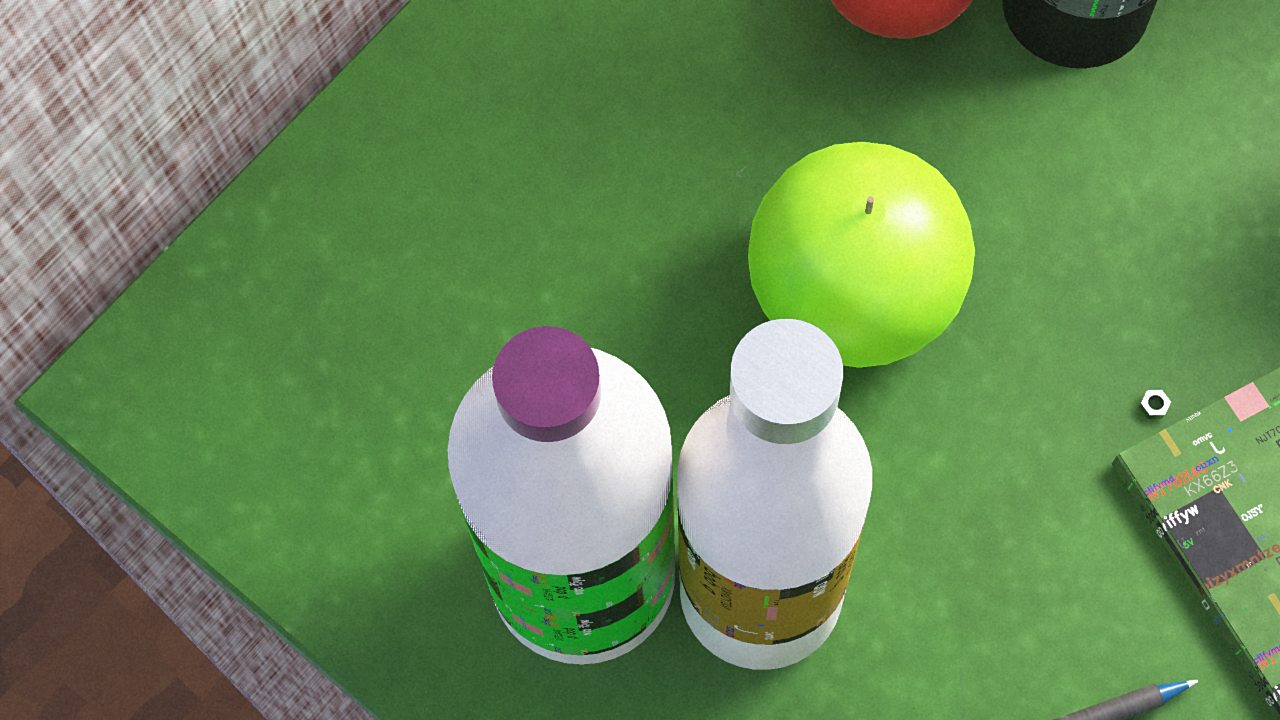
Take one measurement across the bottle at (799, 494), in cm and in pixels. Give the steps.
Real size ≈ 5.8 cm
Endpoints: (678, 494), (870, 494)
Size in pixels = 870 − 678 = 192 px
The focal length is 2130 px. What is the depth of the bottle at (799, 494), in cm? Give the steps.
Depth = focal length × real size ÷ size in pixels = 2130 × 5.8 ÷ 192 = 64.3 cm
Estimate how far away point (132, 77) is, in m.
0.783
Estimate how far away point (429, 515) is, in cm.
79.9
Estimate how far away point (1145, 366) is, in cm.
81.3
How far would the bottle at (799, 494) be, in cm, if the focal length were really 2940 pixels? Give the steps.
Depth = focal length × real size ÷ size in pixels = 2940 × 5.8 ÷ 192 = 88.8 cm
